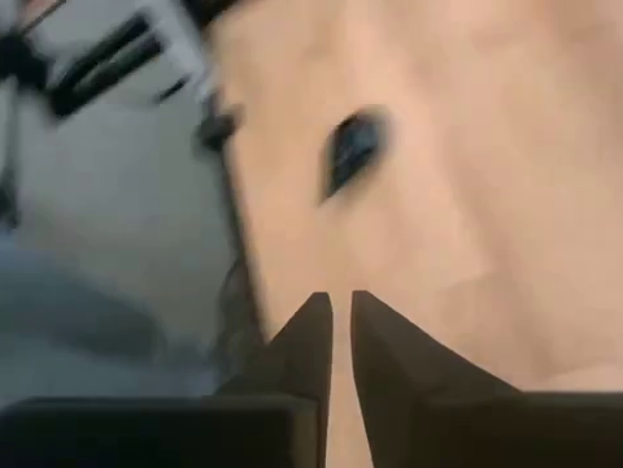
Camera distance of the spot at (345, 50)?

42.6 centimetres

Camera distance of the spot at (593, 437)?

3.6 centimetres

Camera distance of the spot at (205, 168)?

46.8 centimetres

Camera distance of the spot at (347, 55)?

42.4 centimetres

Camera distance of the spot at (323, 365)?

7.4 centimetres

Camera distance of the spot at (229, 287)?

39.5 centimetres

